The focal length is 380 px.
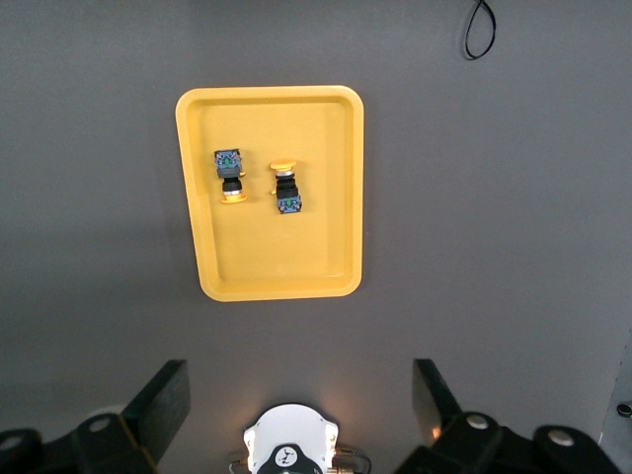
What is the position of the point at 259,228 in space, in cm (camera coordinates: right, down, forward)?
(-9.7, -1.6, 62.5)

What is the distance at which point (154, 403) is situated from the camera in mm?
122

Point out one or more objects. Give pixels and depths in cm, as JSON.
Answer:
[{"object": "yellow tray", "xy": [276, 258], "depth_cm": 64.3}]

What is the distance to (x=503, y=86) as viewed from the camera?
0.567 m

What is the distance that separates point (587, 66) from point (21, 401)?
1130mm

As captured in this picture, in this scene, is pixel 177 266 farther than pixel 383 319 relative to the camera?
No

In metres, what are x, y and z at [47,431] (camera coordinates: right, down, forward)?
(-0.536, 0.381, 0.750)

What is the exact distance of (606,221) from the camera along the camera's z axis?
649 millimetres

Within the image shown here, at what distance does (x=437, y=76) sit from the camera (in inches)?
21.97

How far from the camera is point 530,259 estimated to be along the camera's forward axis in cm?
66.7

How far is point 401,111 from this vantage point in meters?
0.573

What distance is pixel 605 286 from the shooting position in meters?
0.692

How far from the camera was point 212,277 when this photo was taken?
0.633 m

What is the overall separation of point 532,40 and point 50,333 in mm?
918

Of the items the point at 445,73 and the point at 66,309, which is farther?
the point at 66,309

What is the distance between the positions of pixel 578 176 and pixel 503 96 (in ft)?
0.626

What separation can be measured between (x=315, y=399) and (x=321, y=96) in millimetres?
560

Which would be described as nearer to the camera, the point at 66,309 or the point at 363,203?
the point at 363,203
